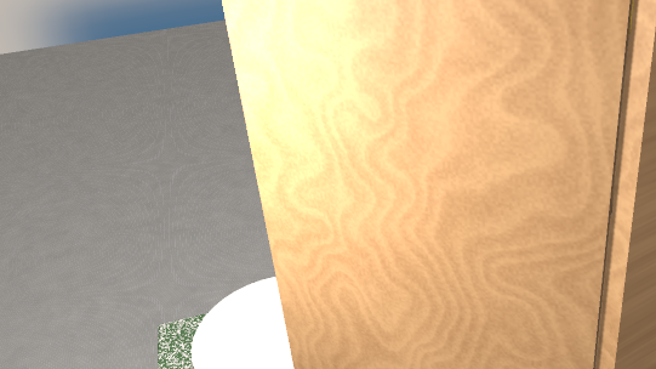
more distant of the point at (200, 363) / the point at (254, 268)	the point at (254, 268)
depth to the point at (67, 264)	2.7 m
the point at (96, 351) depth (from camera)	2.3 m
deeper of the point at (184, 327) and the point at (198, 307)	the point at (198, 307)
the point at (243, 327) distance from viewpoint	1.0 m
